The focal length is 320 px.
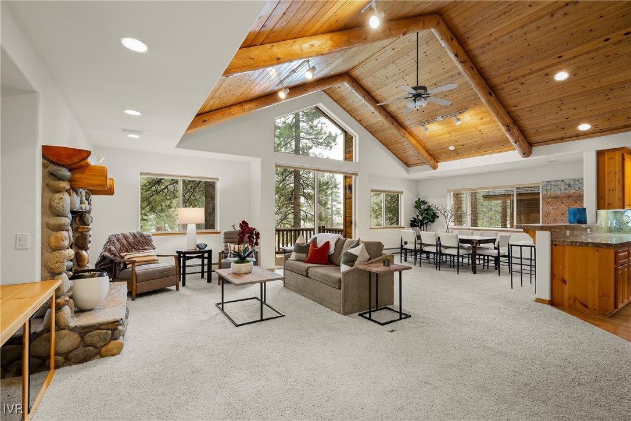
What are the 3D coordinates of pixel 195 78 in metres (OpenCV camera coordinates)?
(-1.03, -1.13, 2.71)

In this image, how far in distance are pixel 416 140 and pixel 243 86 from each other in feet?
16.7

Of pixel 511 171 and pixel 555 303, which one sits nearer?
pixel 555 303

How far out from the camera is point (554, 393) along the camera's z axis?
2119 mm

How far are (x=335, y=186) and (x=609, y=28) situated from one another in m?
5.60

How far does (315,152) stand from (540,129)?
464 centimetres

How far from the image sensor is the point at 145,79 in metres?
2.72

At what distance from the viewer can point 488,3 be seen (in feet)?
14.2

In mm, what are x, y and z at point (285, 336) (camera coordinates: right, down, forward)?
(-295, 1239, 3104)

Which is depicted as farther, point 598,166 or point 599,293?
point 598,166

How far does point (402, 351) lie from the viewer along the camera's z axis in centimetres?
276

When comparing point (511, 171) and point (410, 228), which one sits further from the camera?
point (410, 228)

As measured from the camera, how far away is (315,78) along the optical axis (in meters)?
6.06

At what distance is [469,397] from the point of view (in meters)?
2.07

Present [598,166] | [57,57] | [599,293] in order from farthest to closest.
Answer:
[598,166] > [599,293] > [57,57]

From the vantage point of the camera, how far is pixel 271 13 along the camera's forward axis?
3.10 m

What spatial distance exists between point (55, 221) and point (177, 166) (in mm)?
3837

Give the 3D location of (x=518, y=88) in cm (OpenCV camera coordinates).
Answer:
(355, -214, 551)

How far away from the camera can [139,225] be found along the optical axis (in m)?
5.85

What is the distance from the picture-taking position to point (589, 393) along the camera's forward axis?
6.99 feet

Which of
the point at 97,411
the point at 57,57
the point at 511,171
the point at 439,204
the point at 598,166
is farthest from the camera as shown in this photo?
the point at 439,204

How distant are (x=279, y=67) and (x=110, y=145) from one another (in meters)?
3.27

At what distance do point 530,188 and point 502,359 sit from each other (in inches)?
257
